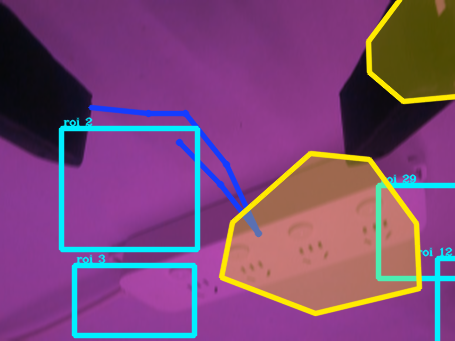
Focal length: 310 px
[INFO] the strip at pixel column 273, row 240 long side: 19 cm
